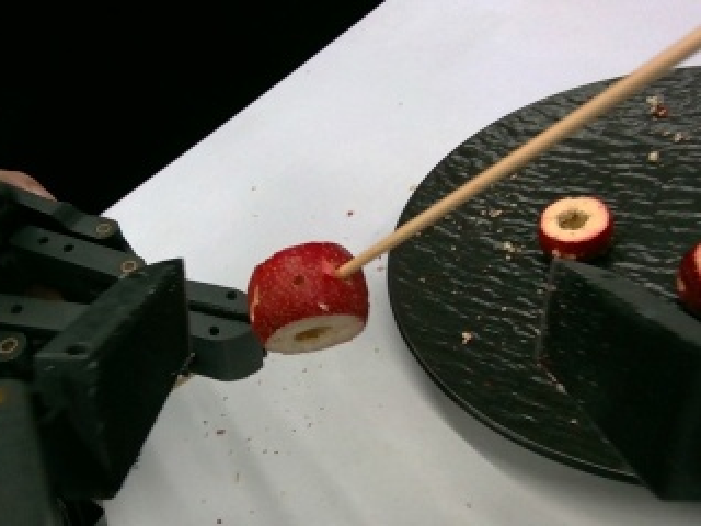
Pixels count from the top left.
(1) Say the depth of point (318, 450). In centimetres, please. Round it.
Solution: 21
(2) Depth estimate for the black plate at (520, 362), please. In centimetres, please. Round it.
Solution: 18
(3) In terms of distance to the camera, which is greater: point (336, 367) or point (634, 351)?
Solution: point (336, 367)
